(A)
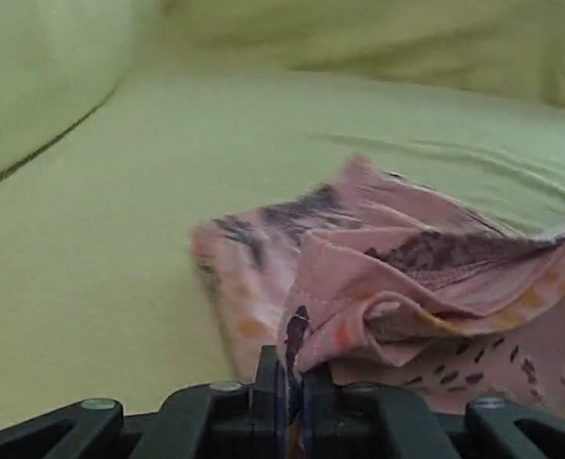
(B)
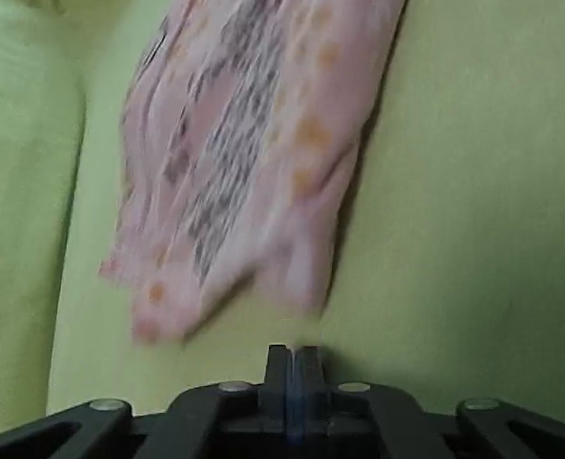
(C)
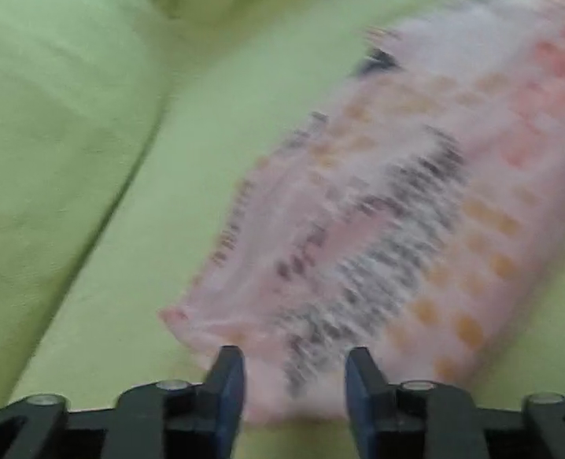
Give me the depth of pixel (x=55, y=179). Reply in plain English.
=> The estimated depth of pixel (x=55, y=179) from the camera is 0.490 metres.
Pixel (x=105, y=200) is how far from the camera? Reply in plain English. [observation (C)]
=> Measured from the camera, pixel (x=105, y=200) is 0.522 metres away.
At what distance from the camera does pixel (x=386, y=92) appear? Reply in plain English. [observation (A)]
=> Pixel (x=386, y=92) lies at roughly 0.680 metres from the camera.
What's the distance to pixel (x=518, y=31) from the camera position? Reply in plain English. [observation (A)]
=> The distance from the camera to pixel (x=518, y=31) is 0.640 metres.
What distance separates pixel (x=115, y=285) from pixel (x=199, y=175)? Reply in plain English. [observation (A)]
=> Measured point to point, pixel (x=115, y=285) and pixel (x=199, y=175) are 0.162 metres apart.
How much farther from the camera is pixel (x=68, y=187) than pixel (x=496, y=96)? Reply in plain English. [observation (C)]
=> The depth of pixel (x=68, y=187) minus the depth of pixel (x=496, y=96) comes out to 0.244 metres.
